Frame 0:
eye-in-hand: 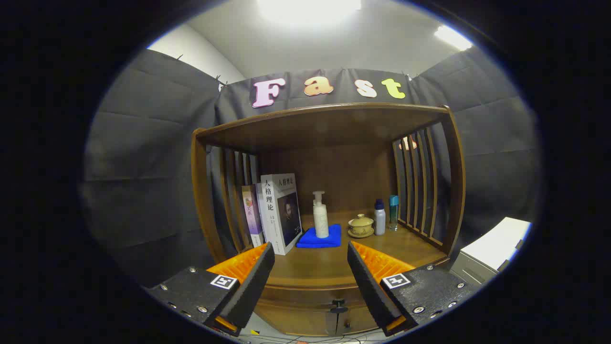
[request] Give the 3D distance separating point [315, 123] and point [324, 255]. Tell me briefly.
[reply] Roughly 0.375 meters in a straight line.
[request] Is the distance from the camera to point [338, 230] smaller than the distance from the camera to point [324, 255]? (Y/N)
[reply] N.
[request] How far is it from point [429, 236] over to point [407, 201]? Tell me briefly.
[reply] Straight line: 0.175 meters.
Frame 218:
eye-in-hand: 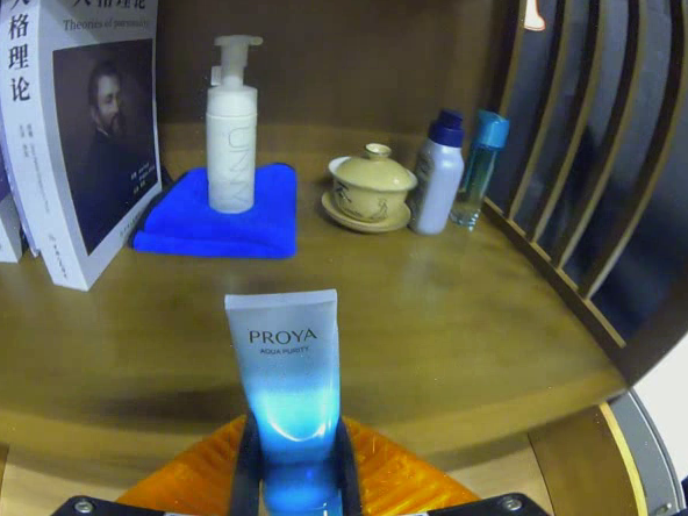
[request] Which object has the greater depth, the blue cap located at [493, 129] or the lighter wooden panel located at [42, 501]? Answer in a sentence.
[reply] The blue cap is further away.
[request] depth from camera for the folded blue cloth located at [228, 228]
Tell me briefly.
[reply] 0.291 meters, roughly.
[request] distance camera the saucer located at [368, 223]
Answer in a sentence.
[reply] It's 0.341 meters away.
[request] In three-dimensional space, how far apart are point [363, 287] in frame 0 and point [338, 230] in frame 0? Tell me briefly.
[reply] Best guess: 0.455 meters.
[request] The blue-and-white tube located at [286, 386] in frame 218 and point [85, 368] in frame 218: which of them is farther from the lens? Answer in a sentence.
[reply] The more distant is point [85, 368] in frame 218.
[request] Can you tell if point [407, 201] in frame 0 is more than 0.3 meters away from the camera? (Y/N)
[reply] Y.
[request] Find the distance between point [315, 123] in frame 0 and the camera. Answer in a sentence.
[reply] Its depth is about 0.293 meters.
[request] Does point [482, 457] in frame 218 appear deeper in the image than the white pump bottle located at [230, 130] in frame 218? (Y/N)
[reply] N.
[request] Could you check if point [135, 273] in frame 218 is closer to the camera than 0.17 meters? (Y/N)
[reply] N.
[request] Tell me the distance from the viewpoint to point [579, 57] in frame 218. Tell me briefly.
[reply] 0.269 meters or so.
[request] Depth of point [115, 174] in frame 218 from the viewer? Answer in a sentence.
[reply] I'd say 0.250 meters.
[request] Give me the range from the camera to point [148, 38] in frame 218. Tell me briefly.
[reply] Approximately 0.236 meters.
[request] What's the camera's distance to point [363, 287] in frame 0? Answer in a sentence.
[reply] I'd estimate 0.077 meters.
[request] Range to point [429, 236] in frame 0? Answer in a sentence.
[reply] I'd say 0.296 meters.
